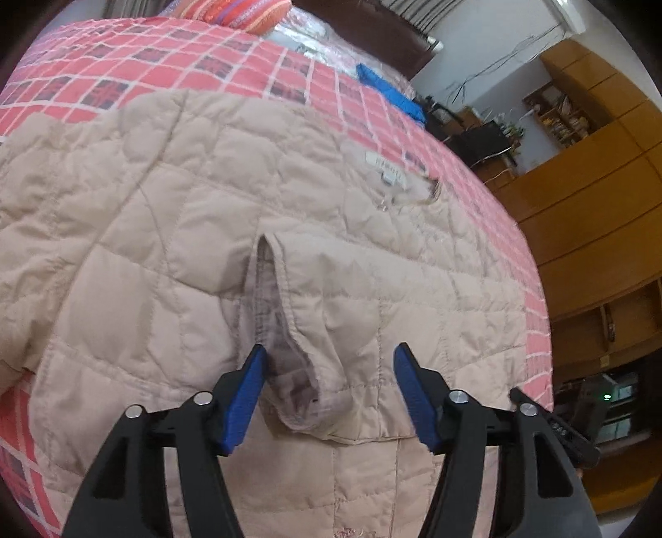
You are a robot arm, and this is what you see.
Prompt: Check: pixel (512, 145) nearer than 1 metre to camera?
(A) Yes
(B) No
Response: B

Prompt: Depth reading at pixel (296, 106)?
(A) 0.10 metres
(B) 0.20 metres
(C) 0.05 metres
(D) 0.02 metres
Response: B

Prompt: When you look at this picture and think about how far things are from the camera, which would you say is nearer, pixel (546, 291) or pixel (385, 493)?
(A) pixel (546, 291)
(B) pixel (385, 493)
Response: B

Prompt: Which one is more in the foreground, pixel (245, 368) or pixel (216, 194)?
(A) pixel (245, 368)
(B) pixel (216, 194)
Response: A

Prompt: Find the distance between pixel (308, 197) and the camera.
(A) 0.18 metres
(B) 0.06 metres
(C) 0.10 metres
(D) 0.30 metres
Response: A

